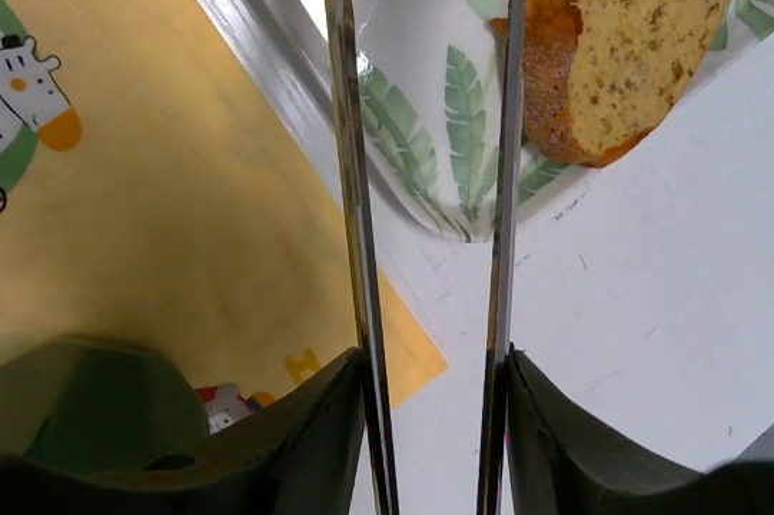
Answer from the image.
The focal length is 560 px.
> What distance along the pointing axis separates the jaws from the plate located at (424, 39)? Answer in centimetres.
The plate located at (424, 39): 12.3 centimetres.
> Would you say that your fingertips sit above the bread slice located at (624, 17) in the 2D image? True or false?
False.
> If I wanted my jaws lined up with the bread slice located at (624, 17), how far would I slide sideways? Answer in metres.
Estimate: 0.068 metres right.
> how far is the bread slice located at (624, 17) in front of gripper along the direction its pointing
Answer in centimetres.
Something like 13.3 centimetres.
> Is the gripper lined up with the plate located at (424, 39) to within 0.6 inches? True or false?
False
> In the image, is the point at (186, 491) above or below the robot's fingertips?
The point at (186, 491) appears below the robot's fingertips in the image.
